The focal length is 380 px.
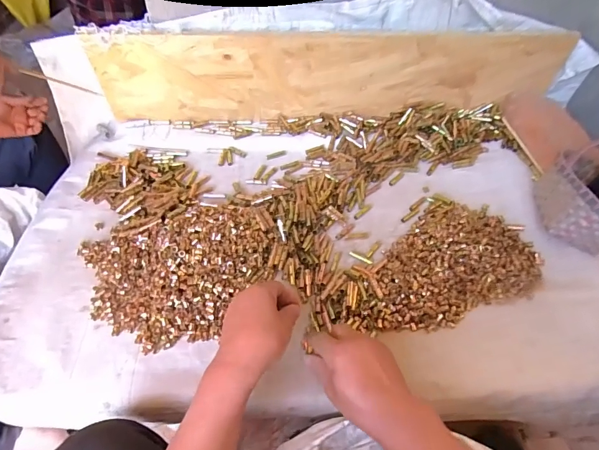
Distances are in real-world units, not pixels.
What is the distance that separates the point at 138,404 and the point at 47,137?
722 millimetres

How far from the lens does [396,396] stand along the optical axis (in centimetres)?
40.6

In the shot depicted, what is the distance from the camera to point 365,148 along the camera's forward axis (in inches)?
29.59

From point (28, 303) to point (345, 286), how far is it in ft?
1.52

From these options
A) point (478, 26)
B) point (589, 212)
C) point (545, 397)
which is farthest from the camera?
point (478, 26)

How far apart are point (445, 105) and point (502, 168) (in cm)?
18.6

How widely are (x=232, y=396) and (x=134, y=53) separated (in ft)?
2.07

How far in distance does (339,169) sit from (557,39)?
1.534 feet

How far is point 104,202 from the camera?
682 millimetres

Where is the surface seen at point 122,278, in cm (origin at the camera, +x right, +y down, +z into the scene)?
(-26.6, 8.1, 56.6)

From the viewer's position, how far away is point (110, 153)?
0.77 metres

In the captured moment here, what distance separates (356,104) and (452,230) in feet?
1.15

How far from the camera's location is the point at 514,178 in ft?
2.26

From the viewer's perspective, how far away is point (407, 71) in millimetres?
733

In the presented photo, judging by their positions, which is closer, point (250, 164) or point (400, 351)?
point (400, 351)

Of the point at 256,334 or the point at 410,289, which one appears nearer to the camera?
the point at 256,334

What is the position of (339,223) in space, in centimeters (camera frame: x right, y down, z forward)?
(6.7, -0.3, 63.4)

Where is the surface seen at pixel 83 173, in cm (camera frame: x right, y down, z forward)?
(-42.2, -10.1, 73.7)

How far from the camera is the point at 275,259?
58.3cm

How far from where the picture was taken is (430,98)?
0.80m

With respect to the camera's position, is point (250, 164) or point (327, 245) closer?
point (327, 245)

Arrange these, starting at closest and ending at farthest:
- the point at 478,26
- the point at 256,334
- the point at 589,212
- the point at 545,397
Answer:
1. the point at 256,334
2. the point at 545,397
3. the point at 589,212
4. the point at 478,26

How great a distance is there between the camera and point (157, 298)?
53.5 cm
